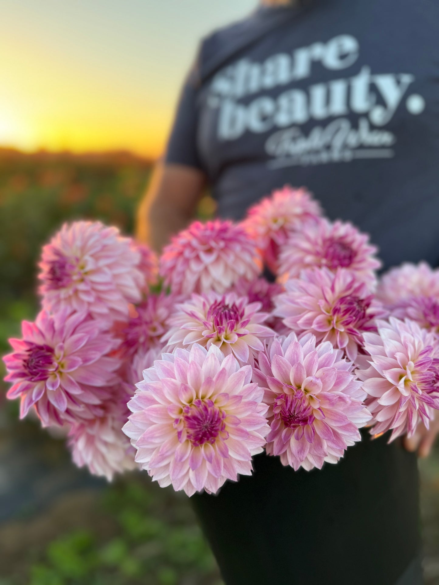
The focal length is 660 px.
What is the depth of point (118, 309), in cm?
67.8
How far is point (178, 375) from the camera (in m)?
0.546
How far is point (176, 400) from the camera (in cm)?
54.6
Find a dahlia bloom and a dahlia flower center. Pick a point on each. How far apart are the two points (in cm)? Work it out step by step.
Dahlia bloom: at (197, 420), depth: about 53.6 cm
Dahlia flower center: at (203, 422), depth: about 53.6 cm
Difference across the image: about 0.5 cm
Depth difference = 53.6 - 53.6 = 0.0 cm
Distance = sqrt(difference across the image^2 + depth difference^2) = sqrt(0.5^2 + 0.0^2) = 0.5 cm
